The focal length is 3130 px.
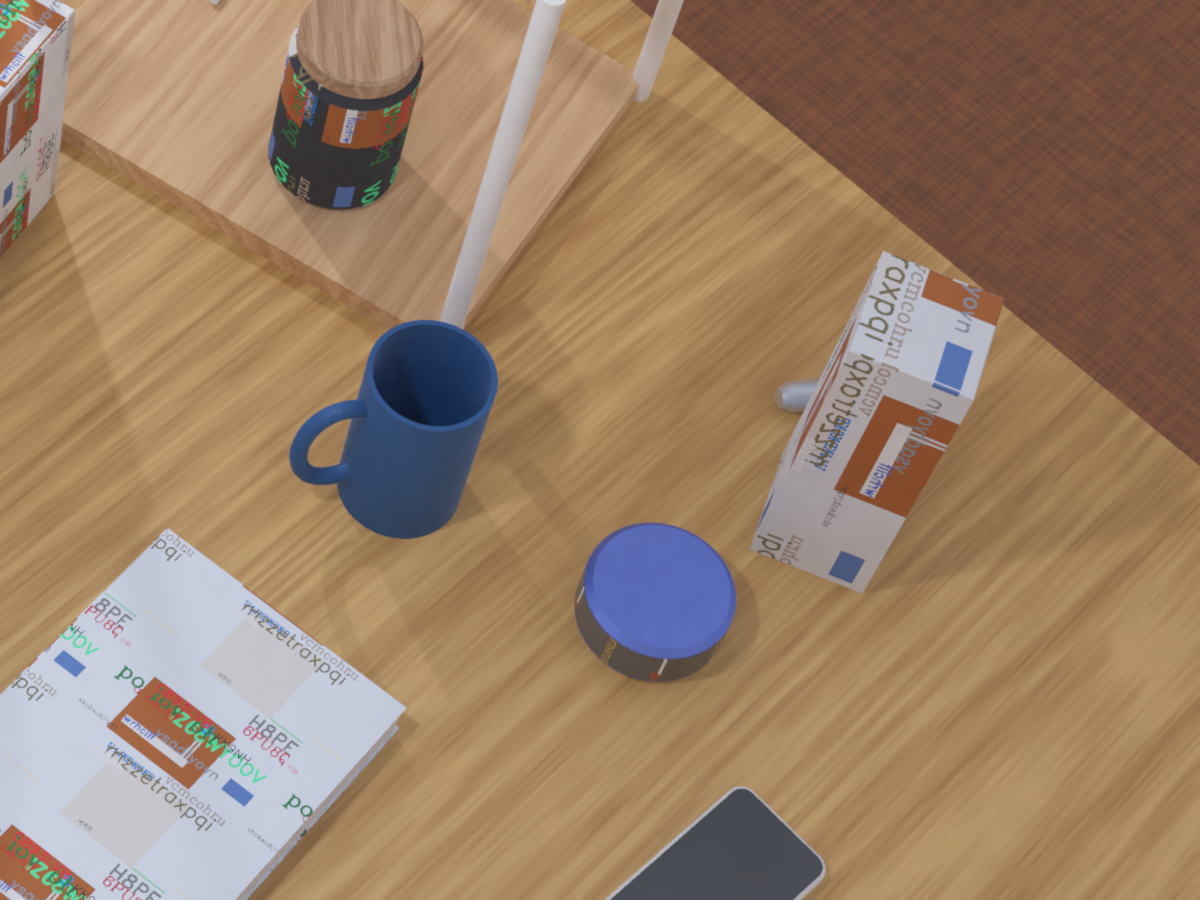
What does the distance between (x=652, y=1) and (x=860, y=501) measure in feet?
3.93

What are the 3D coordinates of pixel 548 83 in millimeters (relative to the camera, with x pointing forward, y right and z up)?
(1896, -31, 222)

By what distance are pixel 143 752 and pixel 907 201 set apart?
1316mm

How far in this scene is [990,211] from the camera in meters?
2.77

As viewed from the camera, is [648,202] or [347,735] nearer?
[347,735]

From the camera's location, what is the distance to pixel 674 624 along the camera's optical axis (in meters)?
1.69

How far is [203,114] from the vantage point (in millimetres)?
1828

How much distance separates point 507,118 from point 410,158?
0.26 m

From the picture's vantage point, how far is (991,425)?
1.85 meters

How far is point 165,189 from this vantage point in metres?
1.80

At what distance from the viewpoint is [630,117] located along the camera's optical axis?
1.92 m

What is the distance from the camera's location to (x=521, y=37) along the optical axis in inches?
75.22

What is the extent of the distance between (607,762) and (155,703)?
0.803 feet

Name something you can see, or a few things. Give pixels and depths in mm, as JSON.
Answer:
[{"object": "jar", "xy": [346, 101], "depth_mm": 1726}, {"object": "box", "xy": [877, 421], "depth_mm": 1638}]

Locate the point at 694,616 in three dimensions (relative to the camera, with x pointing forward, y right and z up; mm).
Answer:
(1695, 51, -90)

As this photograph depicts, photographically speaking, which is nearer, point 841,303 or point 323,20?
point 323,20

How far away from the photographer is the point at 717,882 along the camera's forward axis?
164.3cm

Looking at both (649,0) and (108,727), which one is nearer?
(108,727)
